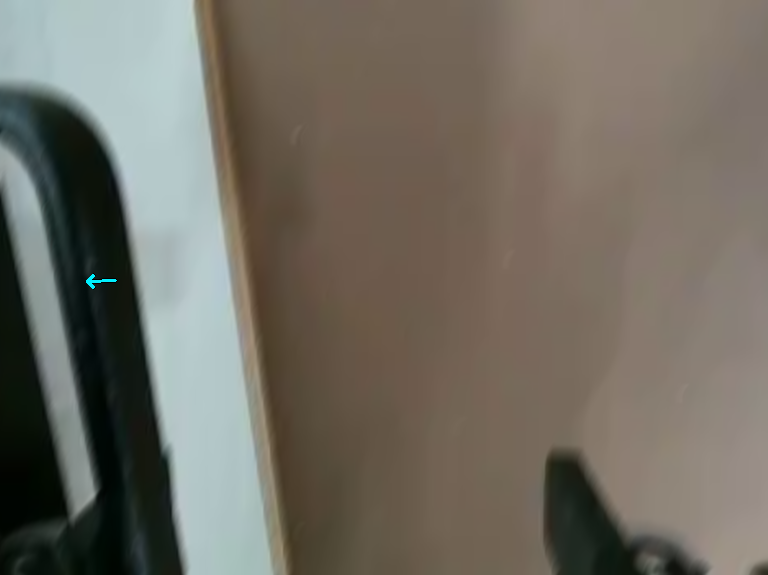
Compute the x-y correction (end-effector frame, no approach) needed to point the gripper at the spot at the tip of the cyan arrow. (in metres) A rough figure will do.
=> 0.04 m left / 0.06 m up.
